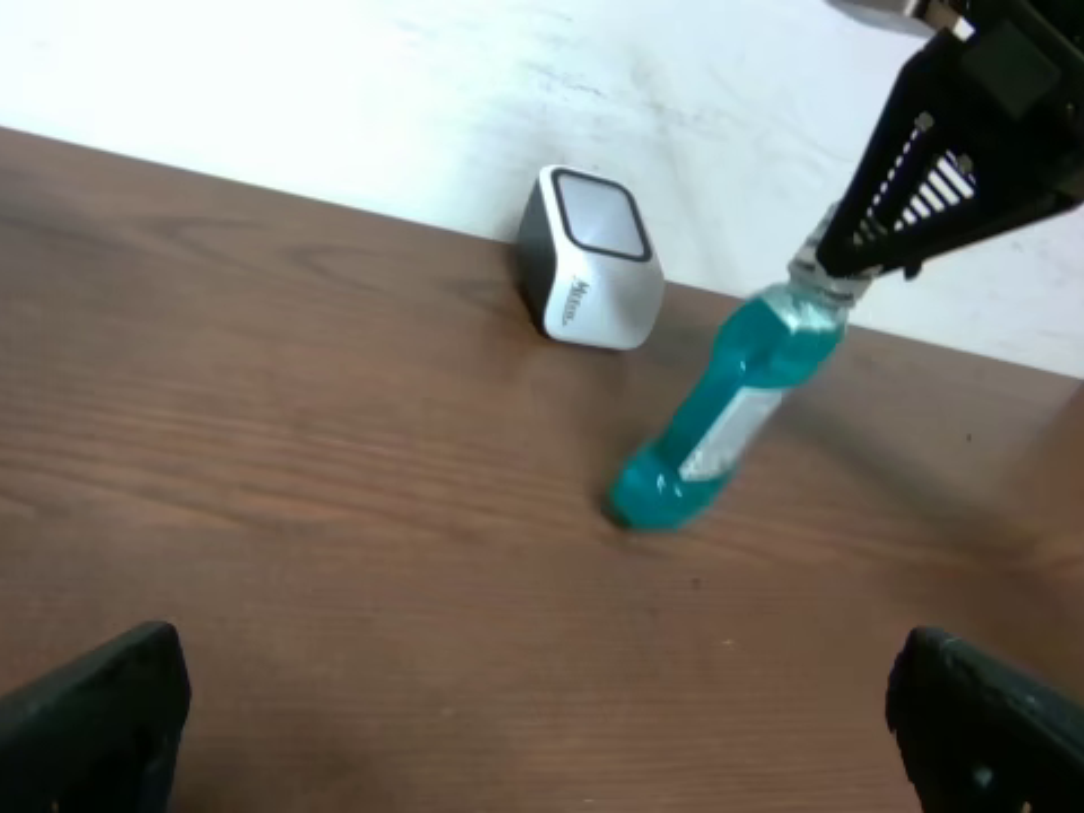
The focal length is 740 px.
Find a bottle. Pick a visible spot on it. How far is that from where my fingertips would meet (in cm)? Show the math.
Where the fingertips would meet: at (526, 667), depth ≈ 9.5 cm
Bottle: at (782, 335), depth ≈ 30.7 cm
Ahead = object depth - fingertip depth = 30.7 - 9.5 = 21.2 cm
Right of the fingertips ≈ 10.5 cm
Down from the fingertips ≈ -6.4 cm
Total distance = √(ahead² + right² + down²) = √(21.2² + 10.5² + (-6.4)²) = 24.5 cm
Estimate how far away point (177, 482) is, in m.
0.300
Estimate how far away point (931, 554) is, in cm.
47.1
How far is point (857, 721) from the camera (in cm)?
33.4
